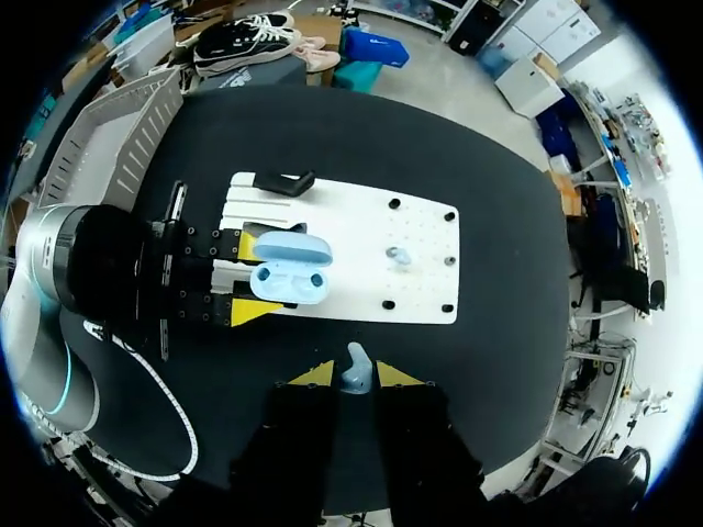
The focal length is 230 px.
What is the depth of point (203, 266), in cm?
22.3
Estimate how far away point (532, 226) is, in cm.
34.5
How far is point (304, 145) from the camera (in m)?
0.26
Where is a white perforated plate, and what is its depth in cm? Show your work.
Position in the image: (353, 216)
Endpoints: (333, 318), (346, 183)
Size in pixels = sqrt((346 - 333)^2 + (318 - 183)^2) = 136 px
Actual size: about 15.7 cm
Depth = focal length * actual size / size in pixels = 230 * 15.7 / 136 = 26.6 cm
